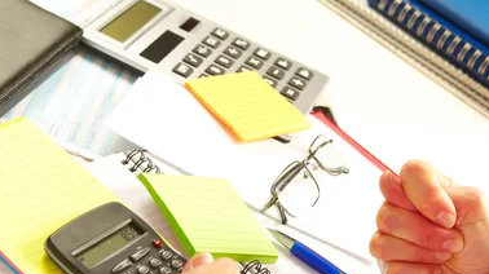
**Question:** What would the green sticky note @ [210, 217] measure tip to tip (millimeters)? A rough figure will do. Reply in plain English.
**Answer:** I make the green sticky note @ [210, 217] about 84 millimeters.

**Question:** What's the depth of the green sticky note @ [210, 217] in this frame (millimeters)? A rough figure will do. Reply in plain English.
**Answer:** Somewhere near 583 millimeters.

